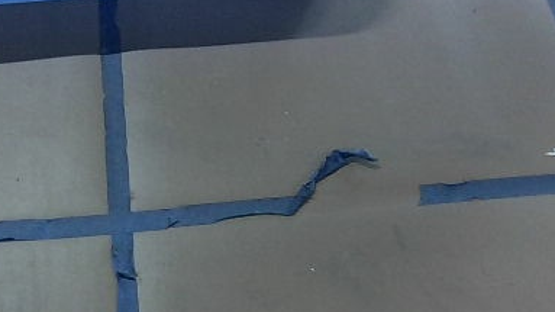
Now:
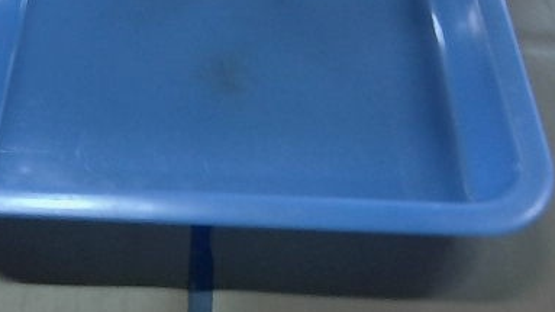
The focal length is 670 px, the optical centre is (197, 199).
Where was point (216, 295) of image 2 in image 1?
[124, 56]
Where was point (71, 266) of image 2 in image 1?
[1, 48]
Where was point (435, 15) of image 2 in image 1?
out of view
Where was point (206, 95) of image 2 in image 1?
out of view
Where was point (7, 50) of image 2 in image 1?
out of view
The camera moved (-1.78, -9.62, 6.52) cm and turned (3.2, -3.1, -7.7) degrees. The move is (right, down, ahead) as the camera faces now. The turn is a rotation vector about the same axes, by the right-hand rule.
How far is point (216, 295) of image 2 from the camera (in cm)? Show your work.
In image 1: (124, 56)
Lens distortion: small
With the camera's turn undone = (124, 56) rotated by (-3.2, 3.1, 7.7) degrees = (178, 89)
Disparity in y = 89 - 295 = -206 px
Pixels from centre = 89 - 199 = -110 px
Depth = (focal length * move down - pixels from centre * move ahead) / disparity = (670 * (-9.62) - (-110) * 6.52) / (-206) = (-6445.4 - (-717.2)) / (-206) = -5728.2 / (-206) = 27.8 cm
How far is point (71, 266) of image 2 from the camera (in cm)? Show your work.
In image 1: (1, 48)
Lens distortion: small
With the camera's turn undone = (1, 48) rotated by (-3.2, 3.1, 7.7) degrees = (61, 67)
Disparity in y = 67 - 266 = -199 px
Pixels from centre = 67 - 199 = -132 px
Depth = (focal length * move down - pixels from centre * move ahead) / disparity = (670 * (-9.62) - (-132) * 6.52) / (-199) = (-6445.4 - (-860.64)) / (-199) = -5584.76 / (-199) = 28.1 cm
